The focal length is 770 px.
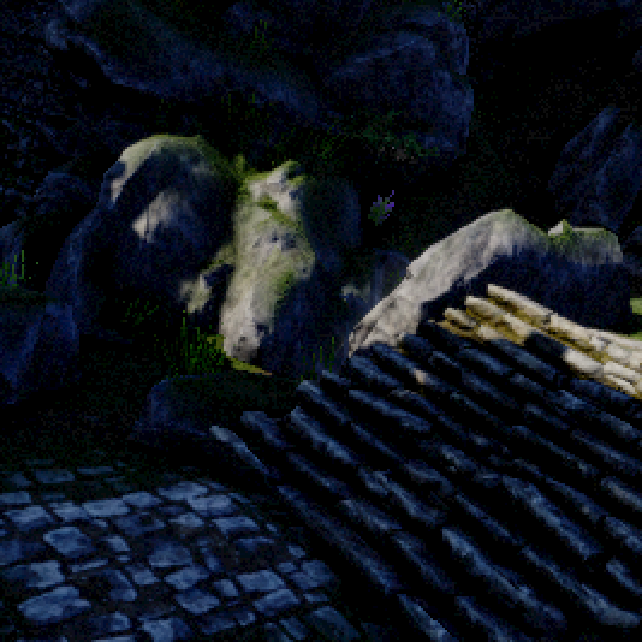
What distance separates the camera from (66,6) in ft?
48.3

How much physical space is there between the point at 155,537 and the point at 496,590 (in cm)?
252

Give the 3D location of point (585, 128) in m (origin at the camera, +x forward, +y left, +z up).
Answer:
(22.23, -6.51, 4.61)

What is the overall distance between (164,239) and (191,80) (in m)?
3.76

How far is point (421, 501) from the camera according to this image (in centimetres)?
657

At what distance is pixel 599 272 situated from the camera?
34.8 feet

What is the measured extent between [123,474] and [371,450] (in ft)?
7.50

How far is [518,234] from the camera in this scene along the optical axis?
967 cm

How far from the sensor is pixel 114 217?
12.0m

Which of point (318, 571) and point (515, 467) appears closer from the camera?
point (318, 571)

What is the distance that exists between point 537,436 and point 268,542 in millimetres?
2639

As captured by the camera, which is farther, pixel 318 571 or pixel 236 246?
pixel 236 246

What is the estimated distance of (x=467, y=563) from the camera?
581 centimetres

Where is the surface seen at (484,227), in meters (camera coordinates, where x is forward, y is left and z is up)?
(9.60, -1.79, 0.97)

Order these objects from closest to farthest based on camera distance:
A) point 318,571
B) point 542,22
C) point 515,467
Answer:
point 318,571, point 515,467, point 542,22

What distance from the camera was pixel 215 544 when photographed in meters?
5.53

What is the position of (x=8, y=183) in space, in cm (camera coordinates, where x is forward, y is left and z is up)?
(1660, 683, 289)

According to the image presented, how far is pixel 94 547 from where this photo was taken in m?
5.17

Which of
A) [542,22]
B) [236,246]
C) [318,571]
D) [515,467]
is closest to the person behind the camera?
[318,571]

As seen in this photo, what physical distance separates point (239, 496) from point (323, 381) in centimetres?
199

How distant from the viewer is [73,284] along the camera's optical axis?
11.2 meters

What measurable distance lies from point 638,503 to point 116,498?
404 centimetres
